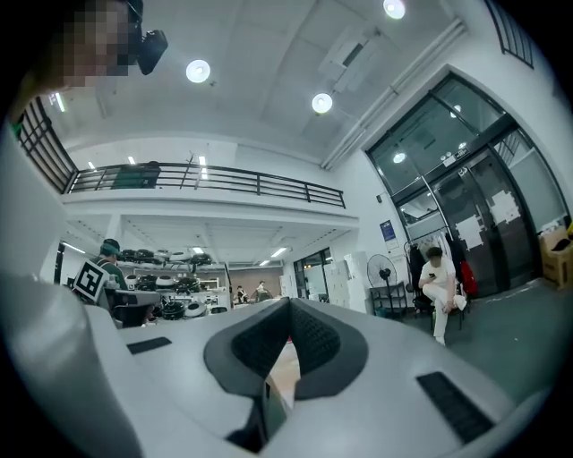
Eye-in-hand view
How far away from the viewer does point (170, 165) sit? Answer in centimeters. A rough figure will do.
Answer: 239 centimeters
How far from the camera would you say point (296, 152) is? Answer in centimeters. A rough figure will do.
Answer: 417 centimeters
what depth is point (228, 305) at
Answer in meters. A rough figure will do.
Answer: 1.88 meters
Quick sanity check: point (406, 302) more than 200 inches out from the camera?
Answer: No
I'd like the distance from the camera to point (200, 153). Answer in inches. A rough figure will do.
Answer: 169 inches
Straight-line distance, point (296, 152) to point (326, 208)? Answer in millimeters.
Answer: 2364 millimeters
